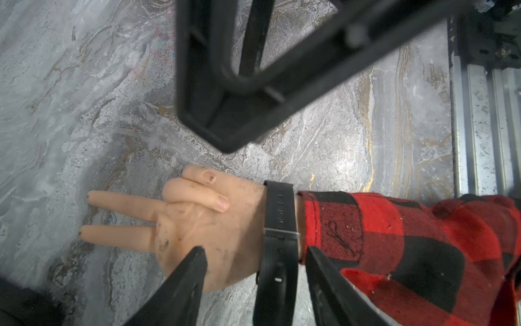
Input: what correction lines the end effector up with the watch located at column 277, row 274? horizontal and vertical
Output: 1.1 centimeters right, then 1.1 centimeters down
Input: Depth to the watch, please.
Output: 9.8 centimeters
